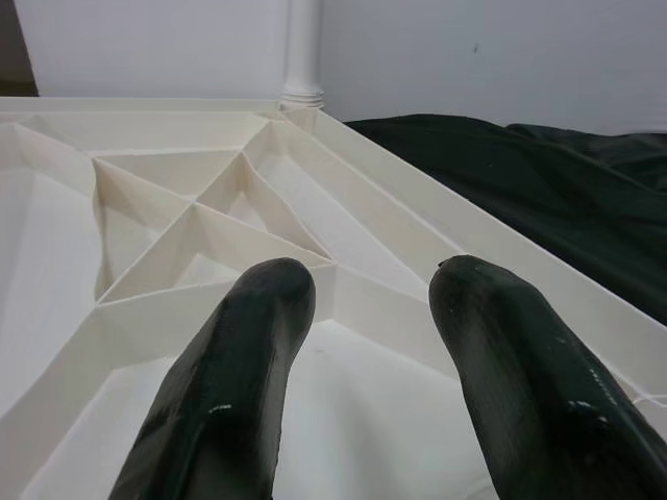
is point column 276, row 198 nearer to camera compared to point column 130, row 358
No.

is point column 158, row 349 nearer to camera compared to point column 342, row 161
Yes.

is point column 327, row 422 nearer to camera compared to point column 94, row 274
Yes.

